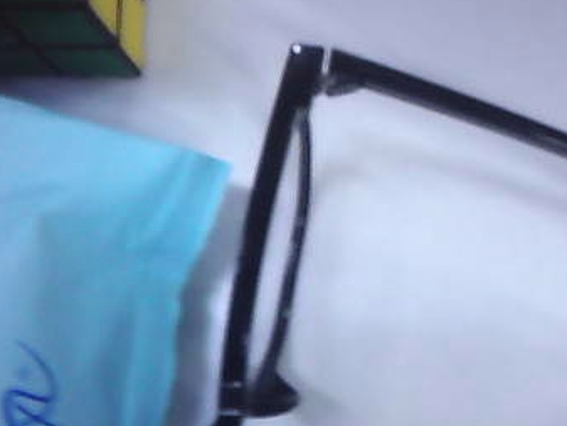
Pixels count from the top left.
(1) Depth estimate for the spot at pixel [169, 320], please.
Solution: about 0.161 m
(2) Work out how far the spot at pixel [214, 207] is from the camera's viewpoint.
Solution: about 0.159 m
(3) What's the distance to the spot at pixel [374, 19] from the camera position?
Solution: about 0.186 m
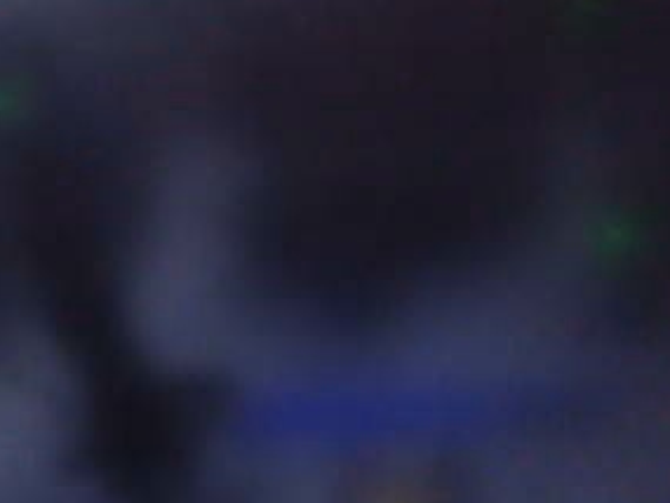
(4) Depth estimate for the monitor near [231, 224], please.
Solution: about 0.449 m
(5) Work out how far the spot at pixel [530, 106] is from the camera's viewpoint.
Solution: about 0.406 m
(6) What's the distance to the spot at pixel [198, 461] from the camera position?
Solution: about 0.505 m
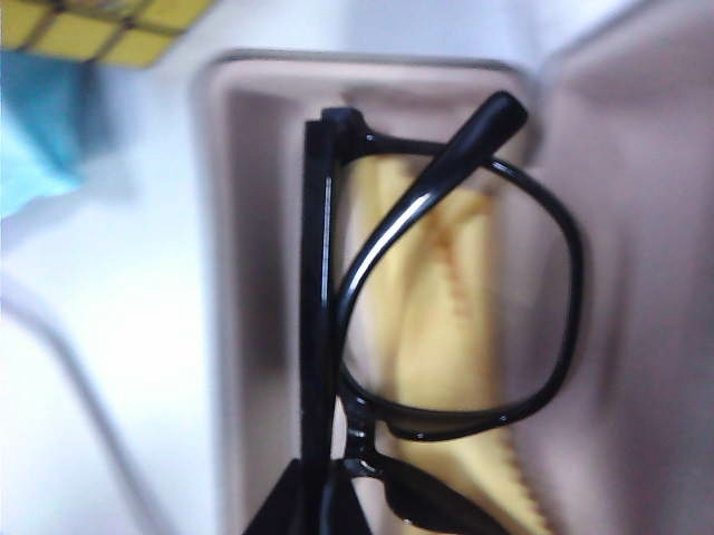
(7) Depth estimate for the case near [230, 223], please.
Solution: about 0.155 m
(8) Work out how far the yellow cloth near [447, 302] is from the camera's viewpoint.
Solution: about 0.108 m
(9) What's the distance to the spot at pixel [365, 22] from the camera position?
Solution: about 0.121 m
